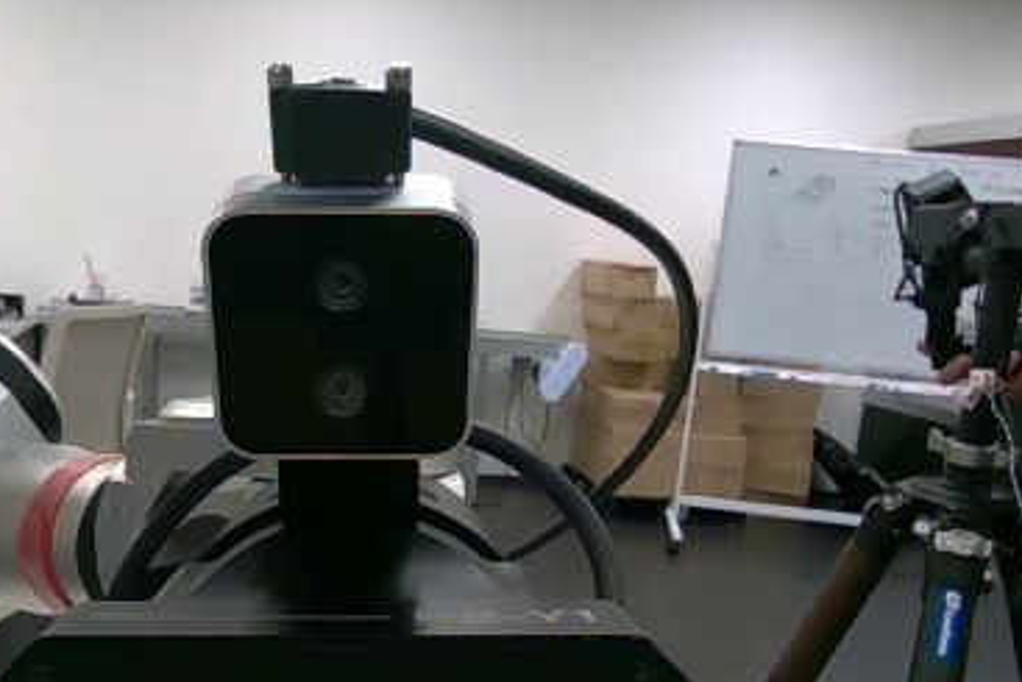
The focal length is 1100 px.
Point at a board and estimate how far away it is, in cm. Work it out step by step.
Position in the image: (800, 251)
Opposite edges: (862, 374), (878, 152)
Size in pixels = sqrt((878 - 862)^2 + (374 - 152)^2) = 223 px
Physical size: about 86.1 cm
Depth = focal length * physical size / size in pixels = 1100 * 86.1 / 223 = 424.7 cm
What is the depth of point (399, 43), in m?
4.996
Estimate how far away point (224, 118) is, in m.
4.939
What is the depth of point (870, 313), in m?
4.320
